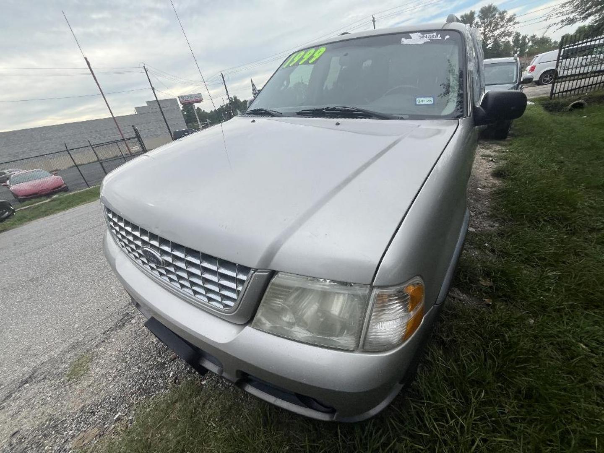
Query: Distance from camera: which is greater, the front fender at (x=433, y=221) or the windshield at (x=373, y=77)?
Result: windshield
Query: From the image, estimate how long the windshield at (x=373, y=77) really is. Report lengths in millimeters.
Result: 1385
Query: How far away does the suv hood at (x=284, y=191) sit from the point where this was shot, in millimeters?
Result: 1338
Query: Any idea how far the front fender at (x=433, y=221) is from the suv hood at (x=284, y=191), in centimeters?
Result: 58.4
